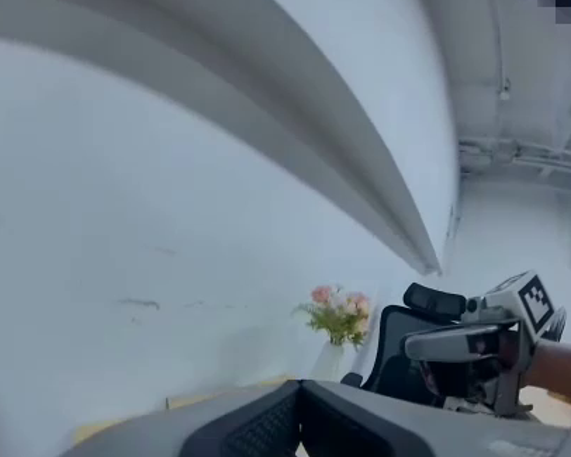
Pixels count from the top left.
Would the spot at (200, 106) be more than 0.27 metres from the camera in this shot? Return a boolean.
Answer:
true
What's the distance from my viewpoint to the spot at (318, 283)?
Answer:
67.4 centimetres
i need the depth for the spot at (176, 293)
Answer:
37.4 centimetres
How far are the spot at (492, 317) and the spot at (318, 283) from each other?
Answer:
53.4 centimetres
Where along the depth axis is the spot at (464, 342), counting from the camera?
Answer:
14.2 centimetres
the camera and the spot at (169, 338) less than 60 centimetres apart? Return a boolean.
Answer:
true
